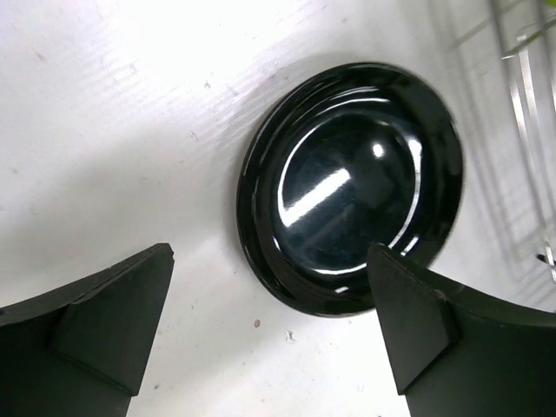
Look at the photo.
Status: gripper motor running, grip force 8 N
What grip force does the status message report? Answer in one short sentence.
The reported grip force is 8 N.

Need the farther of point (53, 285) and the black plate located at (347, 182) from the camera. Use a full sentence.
In terms of distance to the camera, between point (53, 285) and the black plate located at (347, 182) the larger belongs to the black plate located at (347, 182).

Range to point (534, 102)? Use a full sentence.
From the viewpoint of this photo, point (534, 102) is 0.244 m away.

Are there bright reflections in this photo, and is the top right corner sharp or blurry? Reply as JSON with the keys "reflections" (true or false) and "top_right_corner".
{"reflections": true, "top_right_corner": "blurry"}

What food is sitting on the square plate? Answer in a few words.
The plate is round and empty.

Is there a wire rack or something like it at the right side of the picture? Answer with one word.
Yes

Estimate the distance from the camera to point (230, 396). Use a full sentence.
The photo places point (230, 396) at a depth of 0.222 m.

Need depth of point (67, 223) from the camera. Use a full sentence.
Point (67, 223) appears at a camera distance of 0.162 m.

